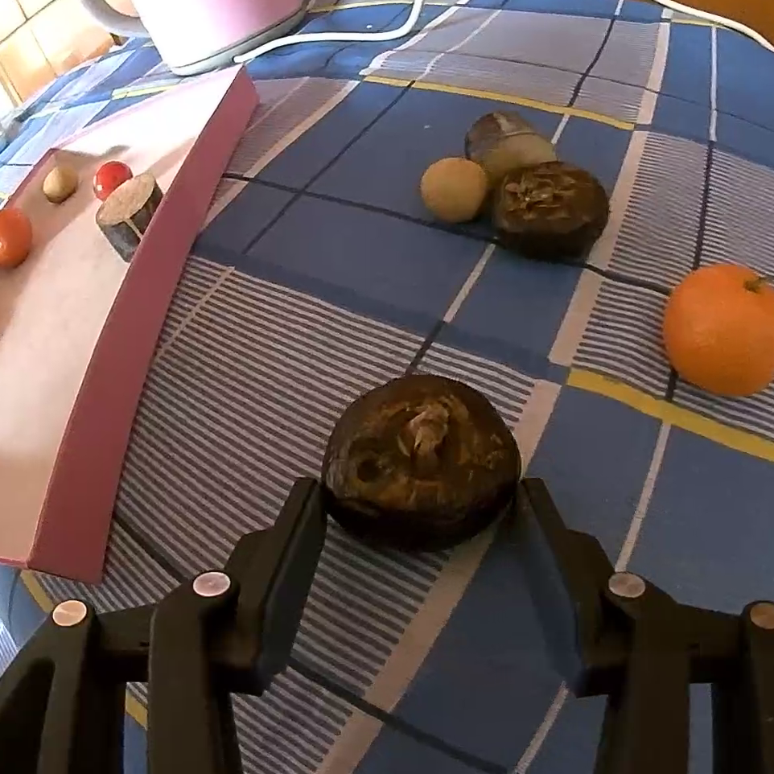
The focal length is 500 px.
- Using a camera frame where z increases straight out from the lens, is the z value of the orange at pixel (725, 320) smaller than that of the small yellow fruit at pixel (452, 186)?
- Yes
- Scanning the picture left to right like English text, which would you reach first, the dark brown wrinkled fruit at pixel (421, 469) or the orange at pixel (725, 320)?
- The dark brown wrinkled fruit
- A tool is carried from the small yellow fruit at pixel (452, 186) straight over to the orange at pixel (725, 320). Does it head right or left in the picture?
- Right
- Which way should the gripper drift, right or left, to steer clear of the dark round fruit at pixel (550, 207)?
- Left
